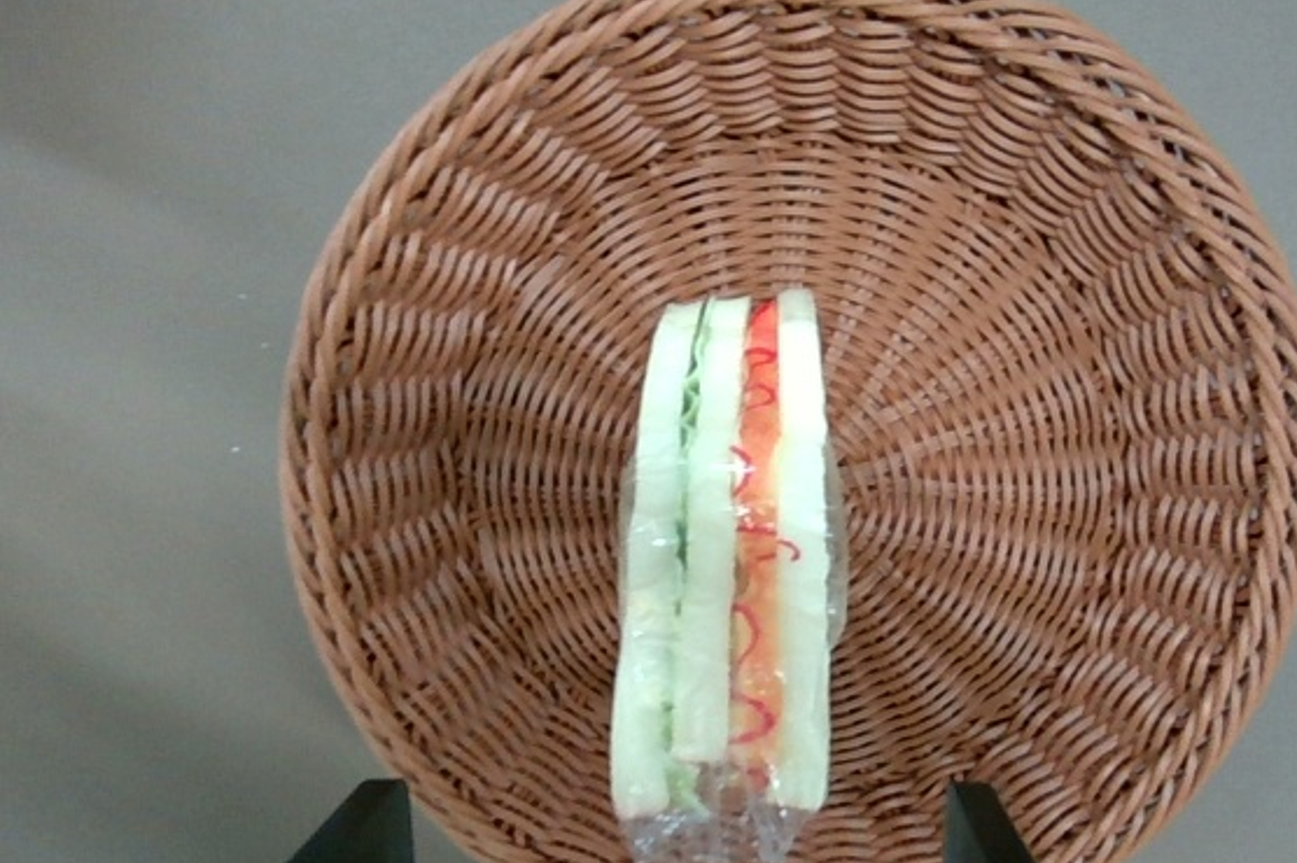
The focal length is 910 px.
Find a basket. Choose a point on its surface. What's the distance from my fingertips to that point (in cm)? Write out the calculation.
Where the fingertips would meet: at (685, 796), depth ≈ 16.3 cm
Basket: at (1069, 372), depth ≈ 28.1 cm
Forward = object depth − fingertip depth = 28.1 − 16.3 = 11.8 cm
Right of the fingertips ≈ 11.1 cm
Down from the fingertips ≈ -9.4 cm
Straight-line distance = √(forward² + right² + down²) = √(11.8² + 11.1² + (-9.4)²) = 18.7 cm
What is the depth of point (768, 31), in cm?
23.8
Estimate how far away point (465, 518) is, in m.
0.302
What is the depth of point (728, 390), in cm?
24.4
